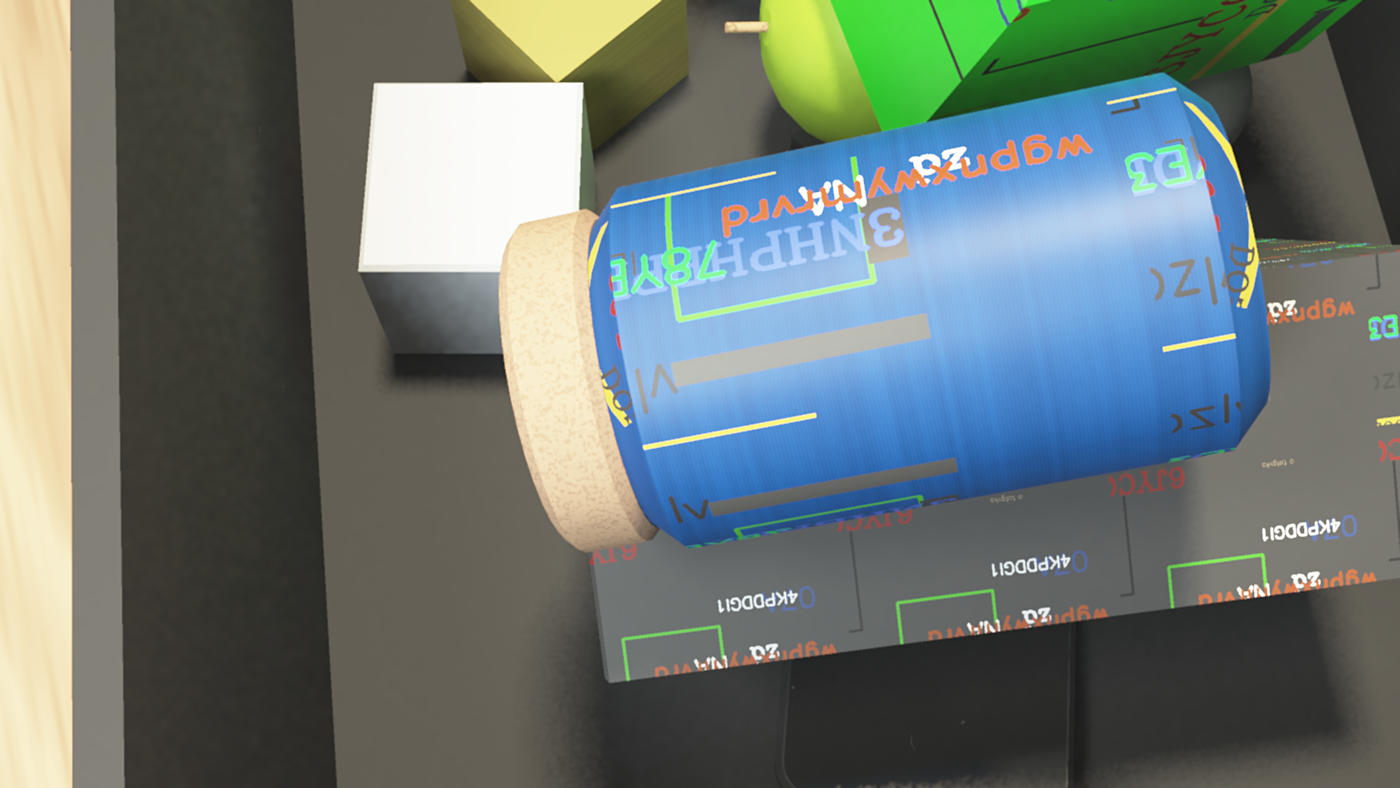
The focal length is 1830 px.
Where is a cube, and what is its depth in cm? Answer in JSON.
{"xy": [462, 200], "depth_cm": 43.4}
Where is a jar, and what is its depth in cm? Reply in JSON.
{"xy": [890, 321], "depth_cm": 28.0}
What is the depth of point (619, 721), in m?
0.438
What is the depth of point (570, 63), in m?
0.457
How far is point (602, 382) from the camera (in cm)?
29.1
